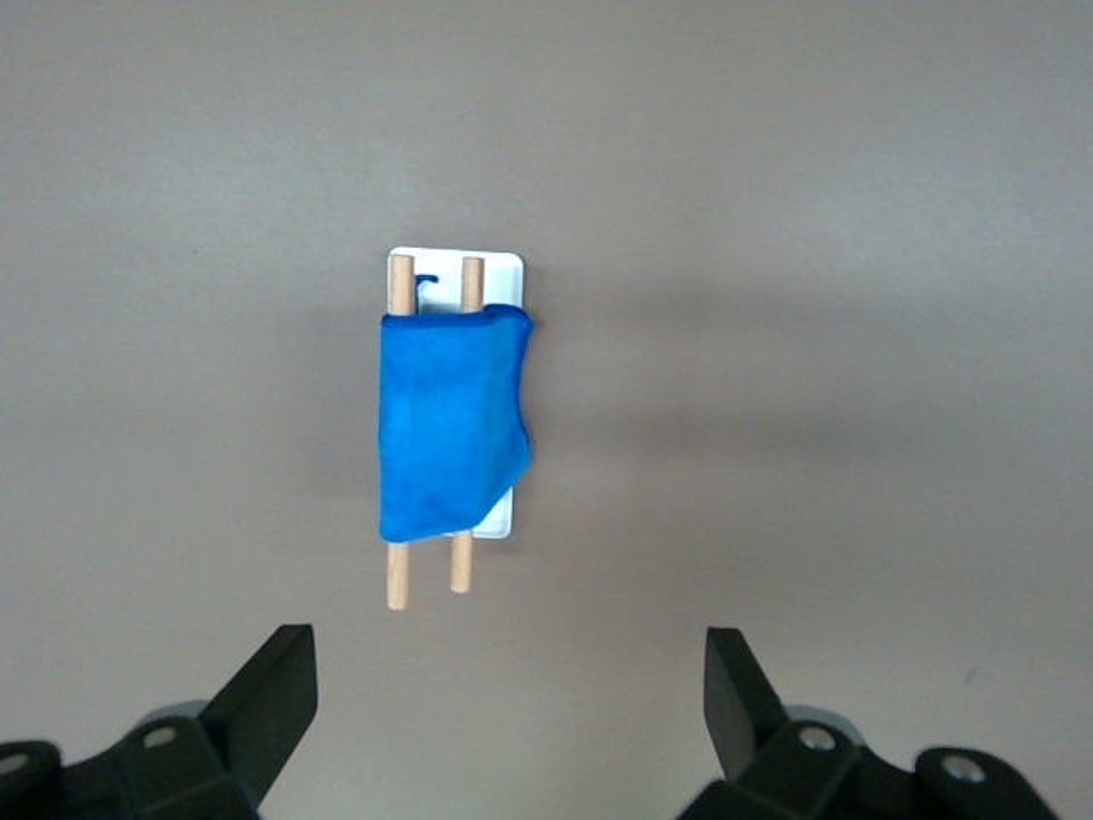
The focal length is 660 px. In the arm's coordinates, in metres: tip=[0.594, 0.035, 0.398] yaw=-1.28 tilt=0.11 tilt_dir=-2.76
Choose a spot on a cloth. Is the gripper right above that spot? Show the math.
Cloth: at (453, 434)
Where the gripper would land: (534, 398)
Offset right in the picture ≈ -0.052 m
Offset up in the picture ≈ -0.003 m
Picture right, in the arm's axes = (cos(yaw), sin(yaw)) = (cos(-1.28), sin(-1.28)) = (0.287, -0.958)
Picture up, in the arm's axes = (-sin(yaw), cos(yaw)) = (0.958, 0.287)
Move = offset right × picture right + offset up × picture up = -0.052 × (0.287, -0.958) + (-0.003) × (0.958, 0.287) = (-0.018, 0.049) m
Target = tip + move = (0.594, 0.035) + (-0.018, 0.049) = (0.576, 0.084) m
Length of the move = √((-0.018)² + 0.049²) = 0.052 m
Lined up (within 0.02 m)? 0.052 ≥ 0.02, so no
